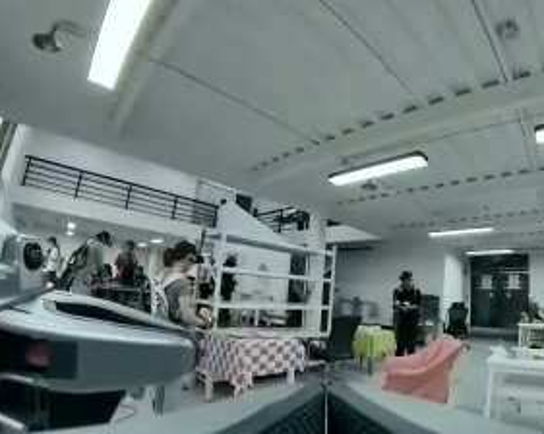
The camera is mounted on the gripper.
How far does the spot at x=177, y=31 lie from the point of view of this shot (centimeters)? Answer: 165.2 cm
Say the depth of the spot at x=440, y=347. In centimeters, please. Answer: 235.5 cm
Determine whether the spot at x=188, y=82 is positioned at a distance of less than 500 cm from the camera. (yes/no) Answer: Yes
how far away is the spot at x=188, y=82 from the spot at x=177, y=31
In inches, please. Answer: 33.5 in
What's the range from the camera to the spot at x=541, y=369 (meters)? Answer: 1.302 m
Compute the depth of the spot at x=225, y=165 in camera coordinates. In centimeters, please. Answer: 420.4 cm
